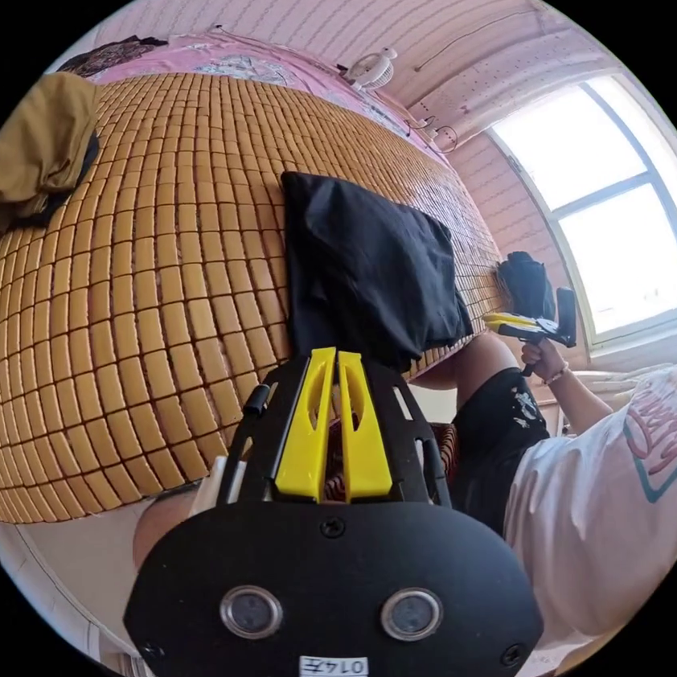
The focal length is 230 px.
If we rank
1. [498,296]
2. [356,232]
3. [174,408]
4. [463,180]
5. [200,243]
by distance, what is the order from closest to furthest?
[174,408] → [200,243] → [356,232] → [498,296] → [463,180]

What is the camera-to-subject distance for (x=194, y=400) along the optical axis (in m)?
0.15

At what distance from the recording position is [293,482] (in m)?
0.06

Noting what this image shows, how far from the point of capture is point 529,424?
0.987 feet

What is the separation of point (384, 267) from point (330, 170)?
0.748ft

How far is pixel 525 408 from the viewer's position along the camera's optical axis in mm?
325

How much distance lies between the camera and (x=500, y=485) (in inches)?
9.10

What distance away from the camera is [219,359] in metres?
0.17

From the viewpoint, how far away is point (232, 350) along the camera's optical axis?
0.583 ft

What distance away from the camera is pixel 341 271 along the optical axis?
9.27 inches

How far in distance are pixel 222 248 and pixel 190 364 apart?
11.5 cm

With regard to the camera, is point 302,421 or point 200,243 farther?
point 200,243

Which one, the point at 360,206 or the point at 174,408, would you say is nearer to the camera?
the point at 174,408

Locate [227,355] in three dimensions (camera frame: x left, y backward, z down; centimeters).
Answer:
(9.2, -17.5, 1.4)

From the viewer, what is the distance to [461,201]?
2.531ft

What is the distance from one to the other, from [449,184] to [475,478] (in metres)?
1.02

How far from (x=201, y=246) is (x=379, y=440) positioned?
0.722ft

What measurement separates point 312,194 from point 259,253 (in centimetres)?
10.1

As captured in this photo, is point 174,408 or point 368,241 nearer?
point 174,408

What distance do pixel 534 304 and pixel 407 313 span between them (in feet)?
2.18

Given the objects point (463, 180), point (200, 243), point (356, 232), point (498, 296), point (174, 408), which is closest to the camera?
point (174, 408)

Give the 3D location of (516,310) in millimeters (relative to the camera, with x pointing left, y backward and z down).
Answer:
(-622, -644, -104)

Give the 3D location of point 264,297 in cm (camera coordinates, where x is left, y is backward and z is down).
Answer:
(7.1, -20.8, -4.0)
